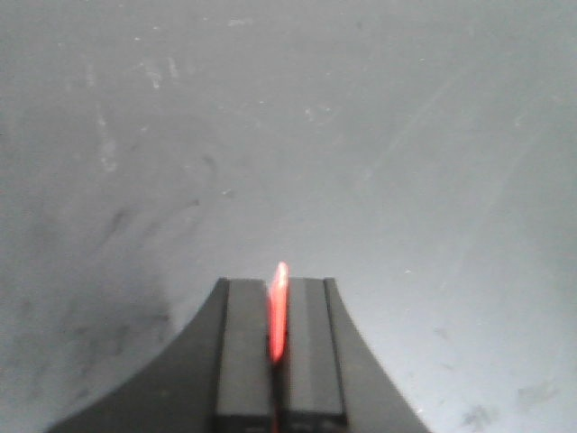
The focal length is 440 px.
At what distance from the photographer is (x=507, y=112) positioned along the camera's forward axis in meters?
0.273

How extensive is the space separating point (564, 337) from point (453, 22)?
19.8cm

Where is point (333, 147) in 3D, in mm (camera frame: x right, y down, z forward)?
(29, -26, 237)

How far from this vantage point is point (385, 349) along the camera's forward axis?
0.672ft

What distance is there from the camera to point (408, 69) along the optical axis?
26.8cm

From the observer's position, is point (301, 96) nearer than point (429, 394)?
No

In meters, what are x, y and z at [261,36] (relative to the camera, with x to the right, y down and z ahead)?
(-0.009, -0.091, 0.253)

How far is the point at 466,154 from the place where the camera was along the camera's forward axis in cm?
25.5

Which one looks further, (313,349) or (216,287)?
(216,287)

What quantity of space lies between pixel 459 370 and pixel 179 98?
189 millimetres

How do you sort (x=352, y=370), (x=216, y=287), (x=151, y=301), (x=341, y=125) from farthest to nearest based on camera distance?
(x=341, y=125) > (x=151, y=301) > (x=216, y=287) > (x=352, y=370)

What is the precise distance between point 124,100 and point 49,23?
0.057 meters

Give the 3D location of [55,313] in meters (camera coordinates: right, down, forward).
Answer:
(-0.089, 0.047, 0.179)

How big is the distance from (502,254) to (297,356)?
196 millimetres

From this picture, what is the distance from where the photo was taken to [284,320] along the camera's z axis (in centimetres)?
8.9

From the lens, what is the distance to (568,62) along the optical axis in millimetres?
302

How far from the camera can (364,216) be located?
0.227 m

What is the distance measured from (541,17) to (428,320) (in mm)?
236

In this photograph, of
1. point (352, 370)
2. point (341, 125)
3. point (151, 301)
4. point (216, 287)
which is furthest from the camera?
point (341, 125)

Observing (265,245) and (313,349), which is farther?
(265,245)

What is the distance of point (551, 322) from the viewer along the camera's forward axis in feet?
0.751

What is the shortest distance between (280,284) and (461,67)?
0.763ft

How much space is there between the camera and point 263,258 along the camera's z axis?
0.207m
